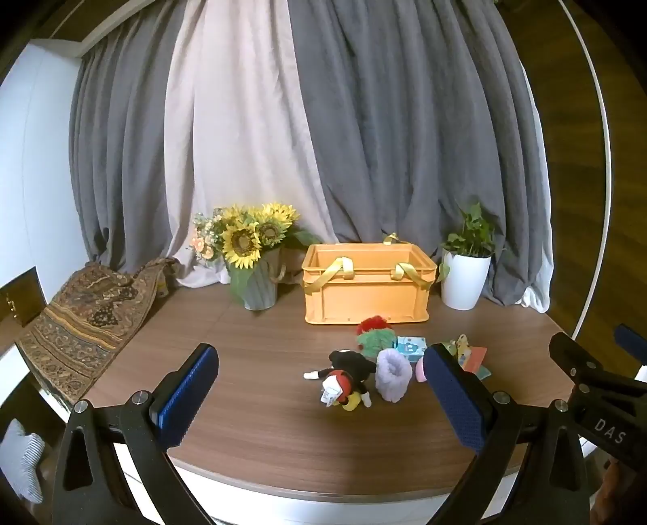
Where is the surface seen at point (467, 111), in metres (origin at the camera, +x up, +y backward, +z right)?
(0.439, -0.474, 0.393)

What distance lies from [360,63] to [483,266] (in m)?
0.624

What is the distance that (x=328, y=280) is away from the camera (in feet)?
1.683

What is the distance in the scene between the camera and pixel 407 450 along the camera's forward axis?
26.7 centimetres

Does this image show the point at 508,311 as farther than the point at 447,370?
Yes

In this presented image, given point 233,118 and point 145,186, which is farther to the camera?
point 145,186

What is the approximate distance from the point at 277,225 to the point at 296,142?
276 mm

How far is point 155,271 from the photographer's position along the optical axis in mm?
662

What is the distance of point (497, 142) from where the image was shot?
0.480 meters

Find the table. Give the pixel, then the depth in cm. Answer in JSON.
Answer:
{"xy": [262, 424], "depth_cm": 32.4}

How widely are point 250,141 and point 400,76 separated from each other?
1.539 ft

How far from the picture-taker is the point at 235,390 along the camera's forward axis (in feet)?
1.270

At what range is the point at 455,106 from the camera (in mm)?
501

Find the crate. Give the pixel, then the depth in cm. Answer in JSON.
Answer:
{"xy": [366, 289], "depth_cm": 53.1}

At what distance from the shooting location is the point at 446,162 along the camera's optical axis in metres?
0.612

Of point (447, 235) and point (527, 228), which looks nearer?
point (527, 228)

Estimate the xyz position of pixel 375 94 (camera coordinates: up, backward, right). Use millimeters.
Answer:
(476, -521, 142)

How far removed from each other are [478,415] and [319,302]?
492 millimetres

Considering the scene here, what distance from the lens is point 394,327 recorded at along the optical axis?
1.782 feet
